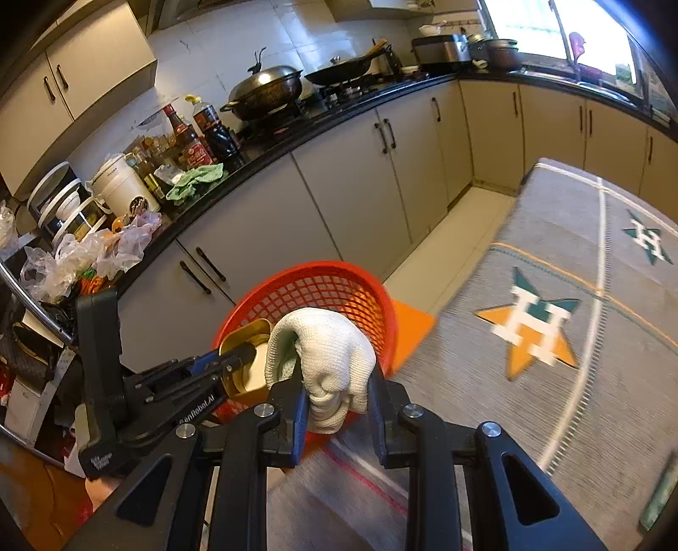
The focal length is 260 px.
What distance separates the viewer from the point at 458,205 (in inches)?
54.17

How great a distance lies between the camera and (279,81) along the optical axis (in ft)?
2.213

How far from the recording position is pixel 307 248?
2.750 ft

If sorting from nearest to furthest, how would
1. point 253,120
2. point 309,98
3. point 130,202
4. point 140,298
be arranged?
1. point 140,298
2. point 130,202
3. point 253,120
4. point 309,98

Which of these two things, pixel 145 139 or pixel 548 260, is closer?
pixel 548 260

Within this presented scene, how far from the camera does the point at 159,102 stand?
66.3 cm

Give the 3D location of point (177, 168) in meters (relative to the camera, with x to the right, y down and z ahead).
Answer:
(-0.506, -0.401, 0.657)

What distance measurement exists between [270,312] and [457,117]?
1.423m

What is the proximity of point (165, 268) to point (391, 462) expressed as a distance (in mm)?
681

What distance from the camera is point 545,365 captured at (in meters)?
0.143

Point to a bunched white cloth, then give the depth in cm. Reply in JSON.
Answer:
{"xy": [326, 338], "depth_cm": 10.0}

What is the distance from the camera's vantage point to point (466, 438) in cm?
6.4

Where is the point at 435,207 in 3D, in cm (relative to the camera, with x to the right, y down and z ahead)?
(53.6, -44.8, 124.7)

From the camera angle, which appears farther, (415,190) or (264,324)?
(415,190)

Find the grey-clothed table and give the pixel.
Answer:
(571, 296)

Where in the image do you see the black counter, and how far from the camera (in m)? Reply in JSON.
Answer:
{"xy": [297, 122], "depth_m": 0.727}

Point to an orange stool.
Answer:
[408,335]

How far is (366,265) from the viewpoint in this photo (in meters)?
1.073

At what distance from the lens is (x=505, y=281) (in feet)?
0.661

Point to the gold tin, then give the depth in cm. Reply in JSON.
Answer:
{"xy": [245, 335], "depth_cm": 22.9}

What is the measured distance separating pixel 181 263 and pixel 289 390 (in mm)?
632

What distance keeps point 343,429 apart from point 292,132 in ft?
2.464
